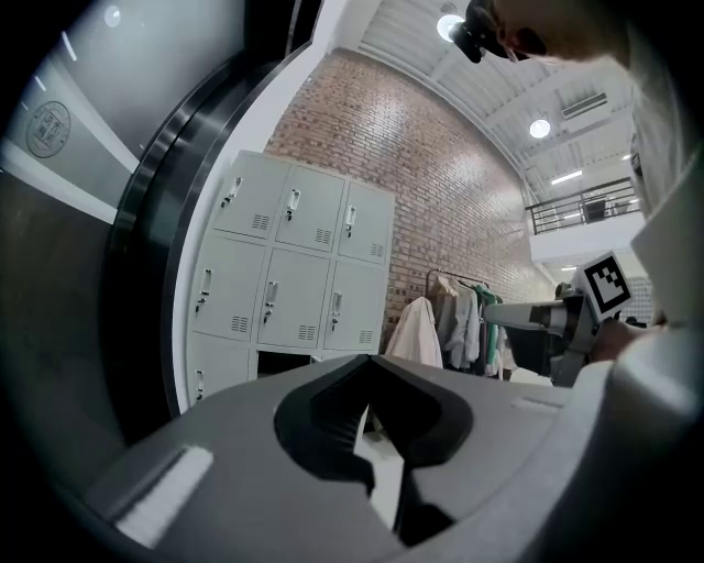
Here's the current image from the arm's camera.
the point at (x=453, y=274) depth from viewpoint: 1.71 m
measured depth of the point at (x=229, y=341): 0.52 m
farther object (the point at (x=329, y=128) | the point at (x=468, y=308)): the point at (x=329, y=128)
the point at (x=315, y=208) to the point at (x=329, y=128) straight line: 1.35 m
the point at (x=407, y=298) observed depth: 1.45 m
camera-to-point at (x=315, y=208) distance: 0.71 m
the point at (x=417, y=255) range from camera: 1.53 m
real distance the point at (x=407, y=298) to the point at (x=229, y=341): 1.34 m
